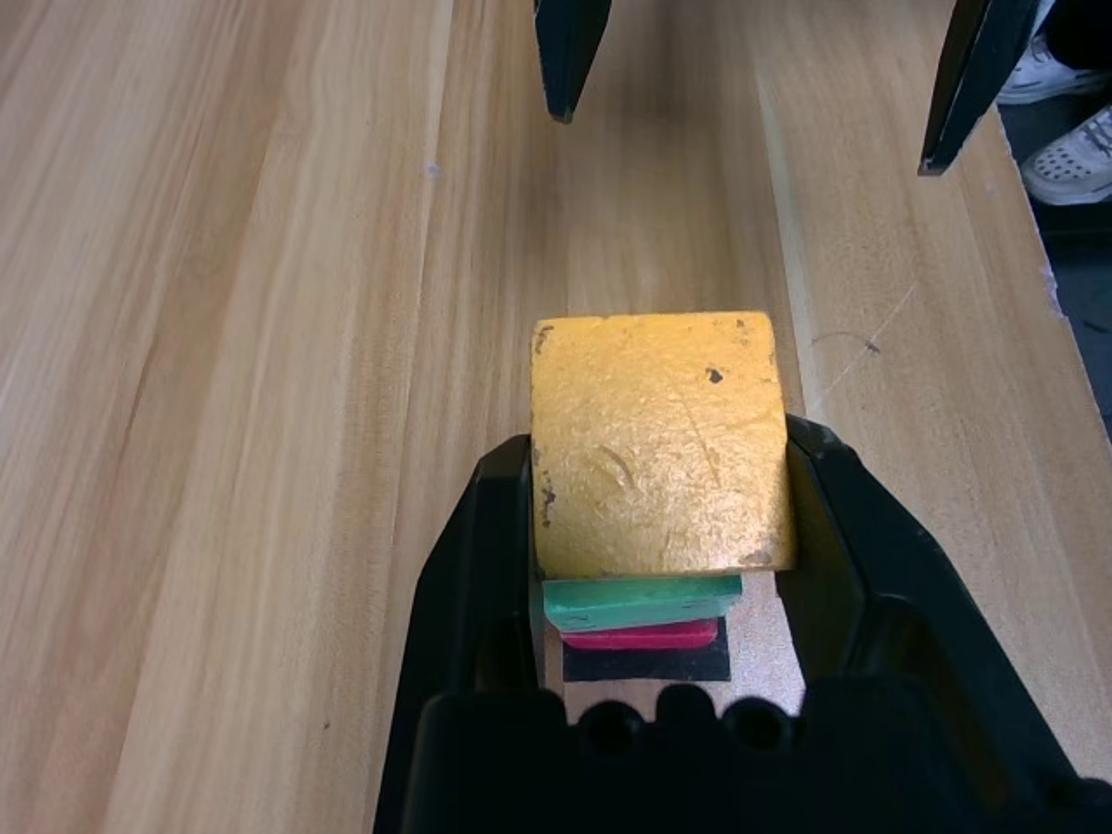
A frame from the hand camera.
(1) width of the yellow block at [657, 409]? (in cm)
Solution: To fit around the yellow block at [657, 409], the fingers should spread 3.7 cm.
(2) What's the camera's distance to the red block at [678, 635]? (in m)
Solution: In camera coordinates, the red block at [678, 635] has a depth of 0.173 m.
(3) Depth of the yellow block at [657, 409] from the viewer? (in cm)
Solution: The estimated depth of the yellow block at [657, 409] from the camera is 10.2 cm.
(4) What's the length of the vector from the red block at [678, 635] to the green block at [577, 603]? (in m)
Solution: distance from the red block at [678, 635] to the green block at [577, 603] is roughly 0.065 m
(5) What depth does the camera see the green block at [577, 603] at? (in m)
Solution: The estimated depth of the green block at [577, 603] from the camera is 0.118 m.
